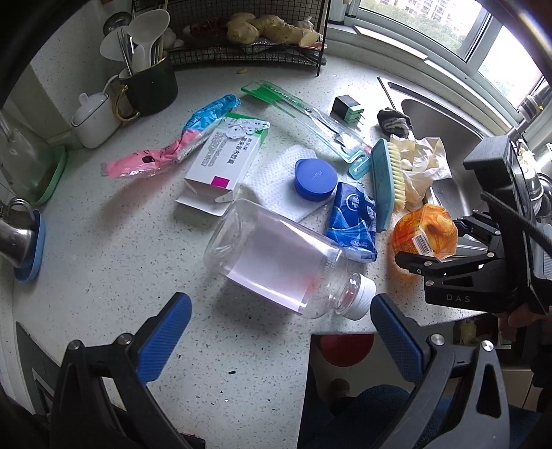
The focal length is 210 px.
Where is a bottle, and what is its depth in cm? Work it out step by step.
Pixel: (261, 250)
Edges: (275, 302), (311, 230)
Span in pixels = sqrt((311 - 275)**2 + (302 - 230)**2) = 80 px
True span ~ 6.4 cm
Depth = focal length * true span / span in pixels = 210 * 6.4 / 80 = 16.8 cm
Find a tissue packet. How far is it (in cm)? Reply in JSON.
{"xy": [351, 226], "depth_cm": 19.8}
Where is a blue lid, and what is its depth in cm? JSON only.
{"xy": [315, 183], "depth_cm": 20.7}
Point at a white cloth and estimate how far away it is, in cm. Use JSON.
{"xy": [273, 187], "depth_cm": 21.1}
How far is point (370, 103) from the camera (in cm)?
30.7
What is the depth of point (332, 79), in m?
0.32
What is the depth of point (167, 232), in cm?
20.1
